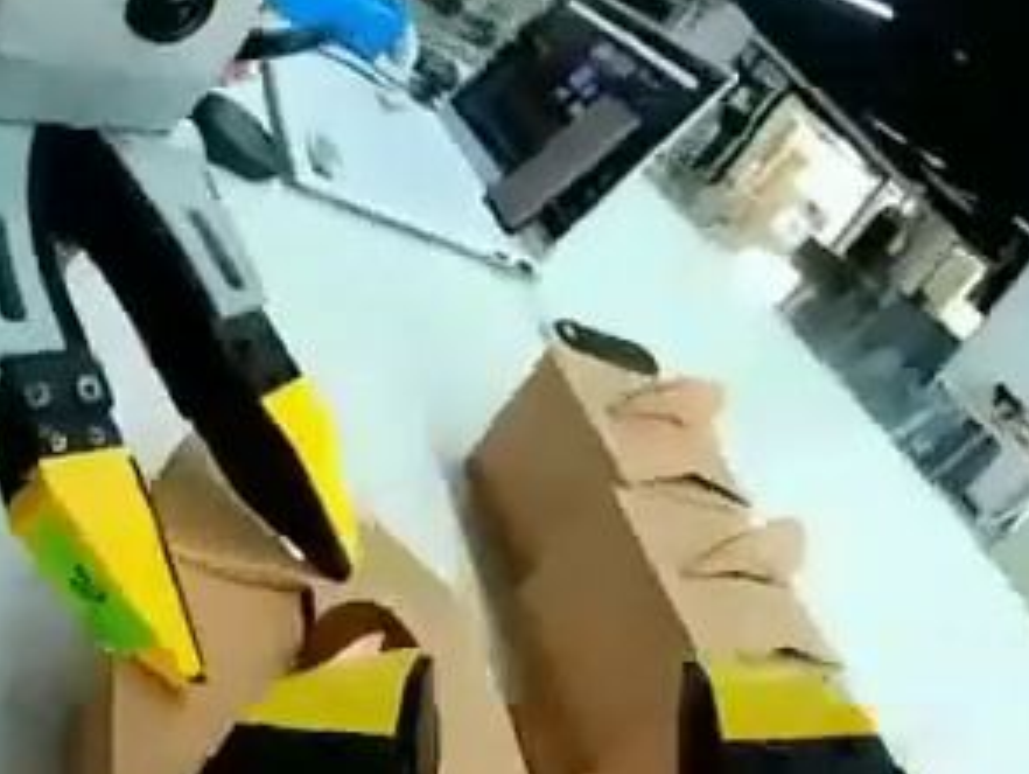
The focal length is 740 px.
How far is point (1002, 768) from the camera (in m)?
0.421
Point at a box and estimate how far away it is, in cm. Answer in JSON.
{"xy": [586, 432], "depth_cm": 32.3}
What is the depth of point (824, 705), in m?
0.083
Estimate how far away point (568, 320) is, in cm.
60.4
